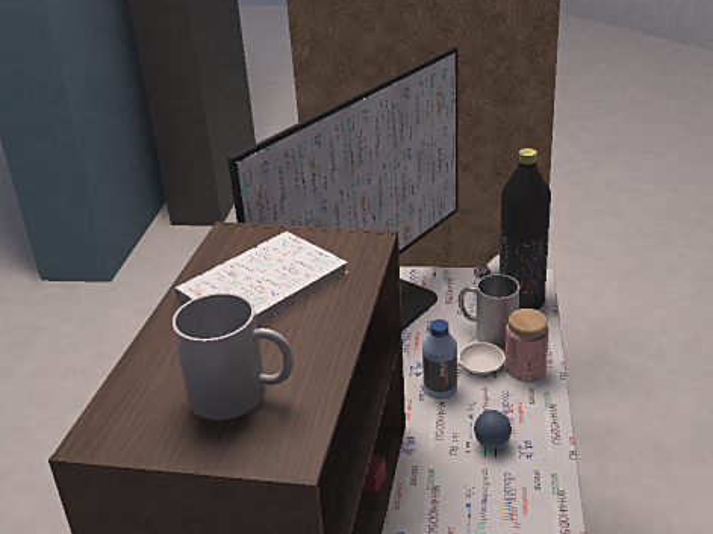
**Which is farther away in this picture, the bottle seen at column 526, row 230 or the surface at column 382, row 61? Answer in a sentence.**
The surface at column 382, row 61 is further.

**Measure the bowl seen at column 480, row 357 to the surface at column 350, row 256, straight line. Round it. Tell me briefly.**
0.5 m

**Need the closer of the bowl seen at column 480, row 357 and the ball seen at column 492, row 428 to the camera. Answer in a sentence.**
The nearer one is the ball.

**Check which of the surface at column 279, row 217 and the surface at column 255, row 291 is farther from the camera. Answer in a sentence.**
It would be the surface at column 279, row 217.

